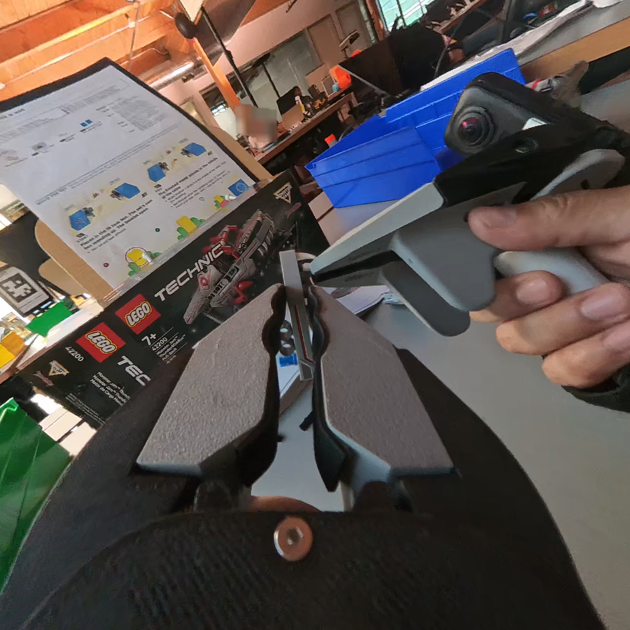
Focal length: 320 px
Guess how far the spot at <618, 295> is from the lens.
roughly 5.0 inches
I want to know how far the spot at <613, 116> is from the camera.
roughly 15.1 inches
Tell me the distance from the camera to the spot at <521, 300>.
roughly 5.8 inches
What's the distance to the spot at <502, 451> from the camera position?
roughly 2.7 inches
